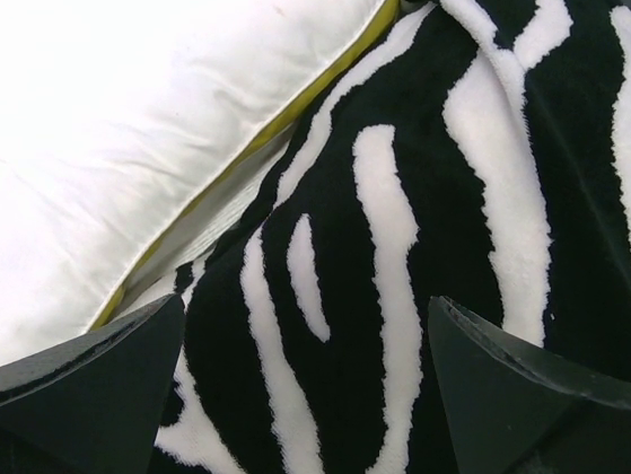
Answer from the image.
### How far away from the viewer does the spot at (295, 50) sit? (Unit: cm) Answer in a sentence.
The spot at (295, 50) sits 27.6 cm from the camera.

### Relative to the spot at (470, 228), how far back does the pillow @ (112, 126) sit? (Unit: cm) Answer in a sentence.
Depth-wise, the pillow @ (112, 126) exceeds the spot at (470, 228) by 8.2 cm.

### For this image, determine the depth of the spot at (514, 227). (Unit: cm) Answer in a sentence.
Along the camera's viewing axis, the spot at (514, 227) is 18.7 cm out.

### How far off is the pillow @ (112, 126) from the spot at (96, 378)? (Unit: cm) Answer in a sentence.
The estimated distance from the pillow @ (112, 126) to the spot at (96, 378) is 21.9 cm.

### What's the range from the camera to the spot at (544, 124)? (Unit: cm) Answer in a sentence.
The range from the camera to the spot at (544, 124) is 19.3 cm.

### Estimate depth: the spot at (93, 308). (Unit: cm) Answer in a sentence.
Relative to the camera, the spot at (93, 308) sits at a depth of 28.1 cm.

### What distance is the spot at (75, 412) from the camera at? (Unit: cm) Answer in a sentence.
Seen from the camera, the spot at (75, 412) lies at a depth of 8.4 cm.

### What distance separates the spot at (96, 378) from the camera? (Unit: cm) Answer in a sentence.
In this image, the depth of the spot at (96, 378) is roughly 9.2 cm.

